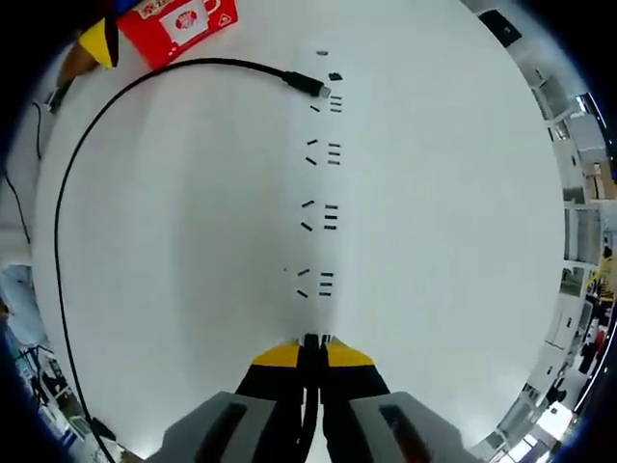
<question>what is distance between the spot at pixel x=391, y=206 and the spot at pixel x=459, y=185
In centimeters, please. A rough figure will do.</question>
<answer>7 cm.</answer>
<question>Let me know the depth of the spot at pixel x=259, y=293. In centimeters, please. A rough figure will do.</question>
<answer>12 cm.</answer>
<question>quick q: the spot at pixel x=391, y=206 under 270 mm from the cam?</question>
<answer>Yes.</answer>
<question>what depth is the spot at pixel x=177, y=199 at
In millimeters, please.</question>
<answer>113 mm.</answer>
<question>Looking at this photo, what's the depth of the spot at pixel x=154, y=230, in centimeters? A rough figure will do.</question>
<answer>11 cm.</answer>
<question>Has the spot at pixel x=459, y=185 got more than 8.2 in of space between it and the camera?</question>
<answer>No.</answer>
